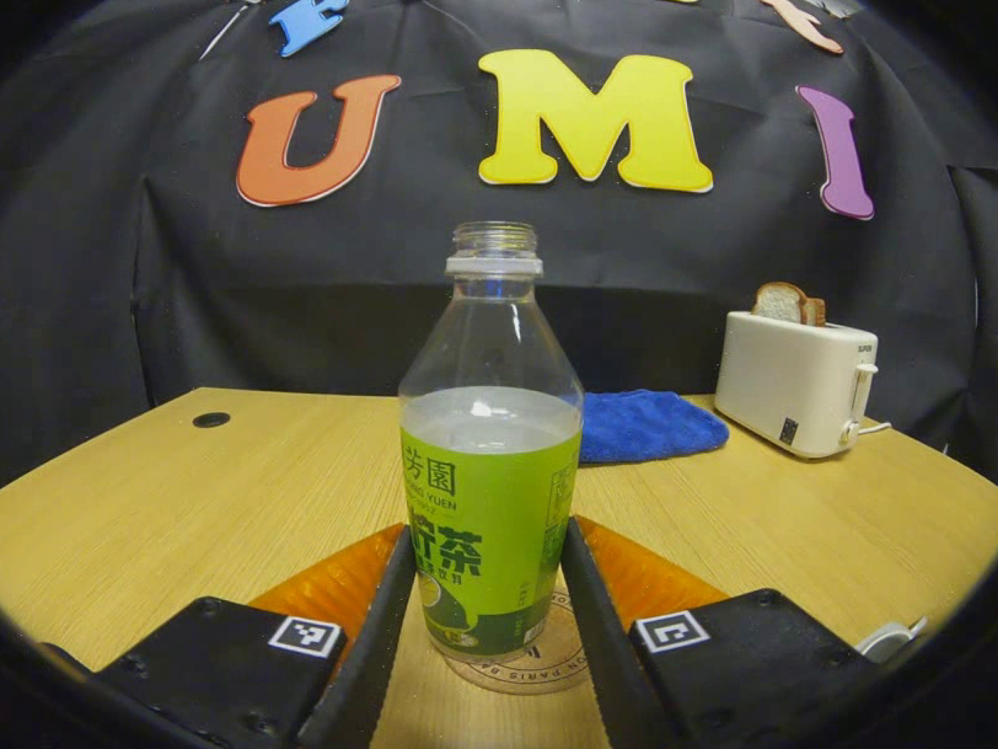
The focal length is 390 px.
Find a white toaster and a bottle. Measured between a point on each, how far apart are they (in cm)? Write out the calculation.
White toaster: at (798, 368), depth ≈ 30.1 cm
Bottle: at (492, 390), depth ≈ 10.4 cm
Difference in the image plane ≈ 31.2 cm
Depth difference = 30.1 − 10.4 = 19.7 cm
Straight-line distance = √(difference in the image plane² + depth difference²) = √(31.2² + 19.7²) = 36.9 cm
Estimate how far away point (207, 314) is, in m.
0.539
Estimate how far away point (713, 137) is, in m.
0.401
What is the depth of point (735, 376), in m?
0.407
